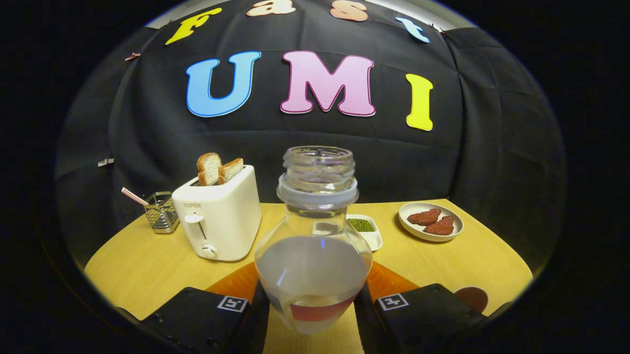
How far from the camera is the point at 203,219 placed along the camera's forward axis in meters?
0.228

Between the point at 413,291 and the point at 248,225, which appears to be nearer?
the point at 413,291

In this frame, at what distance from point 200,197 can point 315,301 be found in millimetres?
232

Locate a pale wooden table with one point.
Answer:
(142, 269)

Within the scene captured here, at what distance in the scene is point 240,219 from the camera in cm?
27.9

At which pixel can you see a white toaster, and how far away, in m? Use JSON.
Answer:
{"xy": [217, 220], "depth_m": 0.235}

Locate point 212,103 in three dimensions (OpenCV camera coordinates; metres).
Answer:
(-0.362, -0.304, 0.502)

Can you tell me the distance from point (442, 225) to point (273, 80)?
73.0cm

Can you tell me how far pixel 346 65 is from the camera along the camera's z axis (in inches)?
21.16

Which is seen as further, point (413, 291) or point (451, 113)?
point (451, 113)

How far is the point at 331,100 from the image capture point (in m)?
0.571

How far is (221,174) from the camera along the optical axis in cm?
29.1

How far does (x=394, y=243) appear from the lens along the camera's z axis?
33.3 centimetres

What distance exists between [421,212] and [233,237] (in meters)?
0.472

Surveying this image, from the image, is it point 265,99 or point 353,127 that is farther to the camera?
point 353,127

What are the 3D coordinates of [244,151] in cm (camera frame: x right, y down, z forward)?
(-24.4, -10.4, 57.3)

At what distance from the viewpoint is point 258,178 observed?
60.8cm

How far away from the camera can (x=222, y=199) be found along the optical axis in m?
0.236

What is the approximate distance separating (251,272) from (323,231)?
2.80 inches
